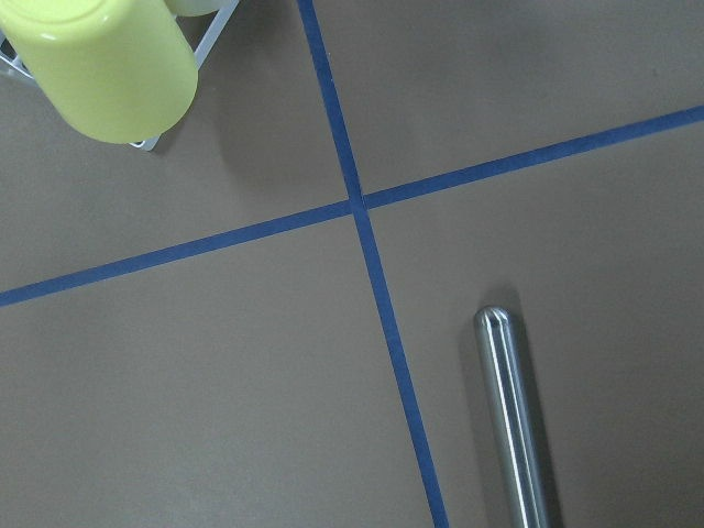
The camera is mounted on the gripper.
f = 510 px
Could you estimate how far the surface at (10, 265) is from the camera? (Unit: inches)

14.1 in

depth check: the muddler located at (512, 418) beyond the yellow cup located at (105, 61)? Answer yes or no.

yes

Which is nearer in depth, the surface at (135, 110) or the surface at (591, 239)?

the surface at (135, 110)

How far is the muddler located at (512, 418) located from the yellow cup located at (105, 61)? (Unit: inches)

11.8 in

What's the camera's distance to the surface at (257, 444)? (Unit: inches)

14.0 in

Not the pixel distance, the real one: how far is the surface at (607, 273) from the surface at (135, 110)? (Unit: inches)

11.6 in

